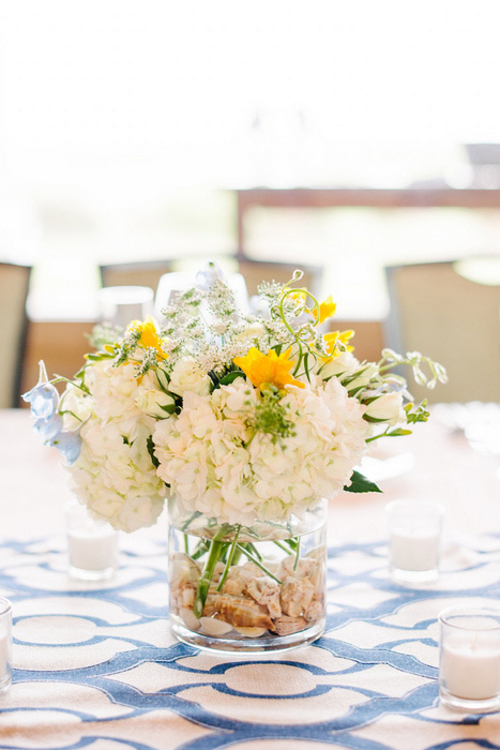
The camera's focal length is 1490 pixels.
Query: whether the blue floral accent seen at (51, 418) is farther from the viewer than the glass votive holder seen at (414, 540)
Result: no
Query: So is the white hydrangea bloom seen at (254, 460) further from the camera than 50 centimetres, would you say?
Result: yes
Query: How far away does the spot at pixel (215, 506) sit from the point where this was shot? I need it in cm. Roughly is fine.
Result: The depth is 106 centimetres.
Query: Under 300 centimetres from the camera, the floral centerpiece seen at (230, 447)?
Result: yes
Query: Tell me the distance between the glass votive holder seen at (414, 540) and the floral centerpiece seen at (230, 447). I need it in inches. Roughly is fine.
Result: It comes to 12 inches.
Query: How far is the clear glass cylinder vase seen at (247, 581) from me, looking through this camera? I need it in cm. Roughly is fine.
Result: I'd say 113 centimetres.
